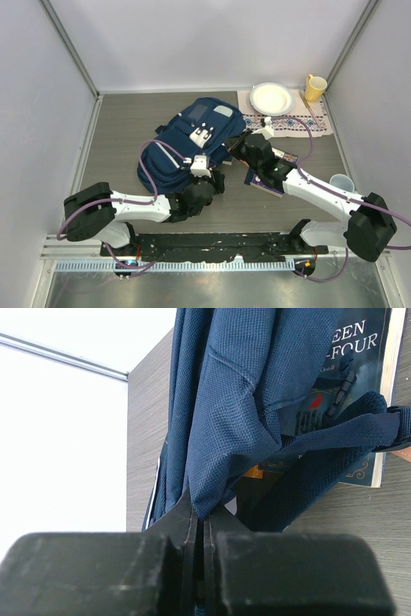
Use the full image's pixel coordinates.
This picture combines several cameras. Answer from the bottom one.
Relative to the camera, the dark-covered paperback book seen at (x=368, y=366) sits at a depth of 24 centimeters.
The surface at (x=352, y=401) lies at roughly 25 centimeters from the camera.
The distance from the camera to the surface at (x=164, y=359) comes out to 61 centimeters.
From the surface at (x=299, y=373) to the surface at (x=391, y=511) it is 21 centimeters.
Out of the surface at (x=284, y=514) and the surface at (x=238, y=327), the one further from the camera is the surface at (x=284, y=514).
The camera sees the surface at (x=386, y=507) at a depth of 24 centimeters.
